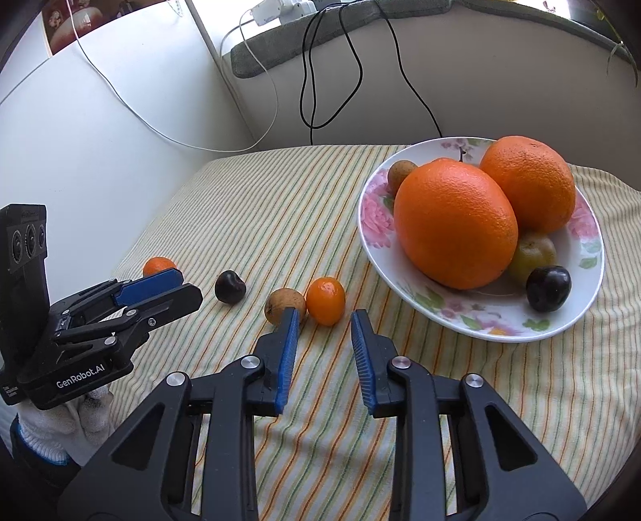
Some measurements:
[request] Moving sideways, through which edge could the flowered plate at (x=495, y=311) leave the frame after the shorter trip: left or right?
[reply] right
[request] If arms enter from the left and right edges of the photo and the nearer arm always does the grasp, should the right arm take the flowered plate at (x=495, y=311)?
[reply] yes
